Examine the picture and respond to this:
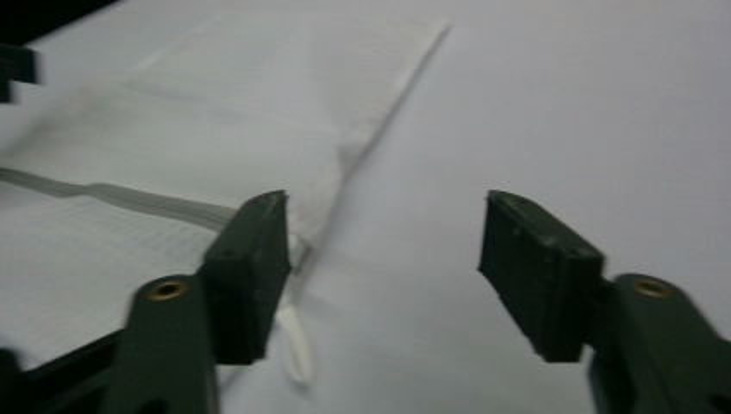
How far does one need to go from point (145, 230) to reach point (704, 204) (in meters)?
0.292

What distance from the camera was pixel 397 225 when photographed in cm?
19.6

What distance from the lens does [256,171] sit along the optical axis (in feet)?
0.794

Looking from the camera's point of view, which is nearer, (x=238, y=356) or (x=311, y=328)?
(x=238, y=356)

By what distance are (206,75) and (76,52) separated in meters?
0.258

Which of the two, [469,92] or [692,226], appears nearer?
[692,226]

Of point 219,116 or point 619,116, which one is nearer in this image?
point 619,116

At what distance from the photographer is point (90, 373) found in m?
0.062

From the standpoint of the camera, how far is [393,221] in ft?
0.649

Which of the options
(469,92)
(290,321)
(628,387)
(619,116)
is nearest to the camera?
(628,387)

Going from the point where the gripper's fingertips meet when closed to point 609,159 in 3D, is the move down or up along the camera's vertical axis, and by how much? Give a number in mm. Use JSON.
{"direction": "up", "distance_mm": 32}

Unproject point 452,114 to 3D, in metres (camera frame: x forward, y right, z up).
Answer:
(0.255, 0.060, 0.062)

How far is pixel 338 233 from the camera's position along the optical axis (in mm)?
198

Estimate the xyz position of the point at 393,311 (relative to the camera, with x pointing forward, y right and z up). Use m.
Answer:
(0.163, 0.013, -0.046)

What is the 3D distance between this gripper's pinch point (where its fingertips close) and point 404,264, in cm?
7.0

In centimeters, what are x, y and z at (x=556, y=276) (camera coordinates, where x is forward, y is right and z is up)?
(7.3, 3.7, -1.4)

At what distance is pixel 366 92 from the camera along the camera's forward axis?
11.37 inches

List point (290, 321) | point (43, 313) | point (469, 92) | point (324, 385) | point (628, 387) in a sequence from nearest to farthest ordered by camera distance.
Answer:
1. point (628, 387)
2. point (324, 385)
3. point (290, 321)
4. point (43, 313)
5. point (469, 92)

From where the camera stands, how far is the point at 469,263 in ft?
0.569

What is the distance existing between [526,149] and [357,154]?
101mm

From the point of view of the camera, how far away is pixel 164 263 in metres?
0.199

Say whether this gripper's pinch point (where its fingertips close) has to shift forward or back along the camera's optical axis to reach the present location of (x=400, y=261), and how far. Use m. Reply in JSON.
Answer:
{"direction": "forward", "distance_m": 0.068}

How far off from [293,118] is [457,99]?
0.120m

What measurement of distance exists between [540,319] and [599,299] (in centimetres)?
1.2

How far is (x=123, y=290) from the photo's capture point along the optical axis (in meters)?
0.191

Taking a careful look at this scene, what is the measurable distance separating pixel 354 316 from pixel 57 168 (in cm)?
27.3

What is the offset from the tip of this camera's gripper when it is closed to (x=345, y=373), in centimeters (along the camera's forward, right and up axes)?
(3.5, -1.6, -5.9)
